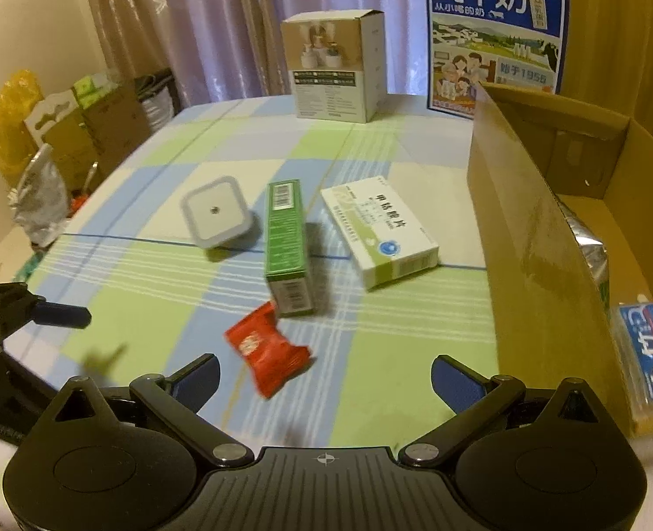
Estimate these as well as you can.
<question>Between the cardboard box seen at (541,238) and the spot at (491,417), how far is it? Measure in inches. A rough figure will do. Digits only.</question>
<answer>5</answer>
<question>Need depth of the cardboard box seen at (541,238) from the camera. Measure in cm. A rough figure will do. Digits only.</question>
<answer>15</answer>
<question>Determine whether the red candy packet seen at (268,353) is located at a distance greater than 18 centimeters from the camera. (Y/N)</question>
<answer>Y</answer>
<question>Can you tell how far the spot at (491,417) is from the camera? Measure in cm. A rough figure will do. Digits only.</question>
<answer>7</answer>
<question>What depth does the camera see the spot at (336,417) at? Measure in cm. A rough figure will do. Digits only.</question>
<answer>21</answer>
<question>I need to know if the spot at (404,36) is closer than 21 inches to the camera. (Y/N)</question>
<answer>N</answer>
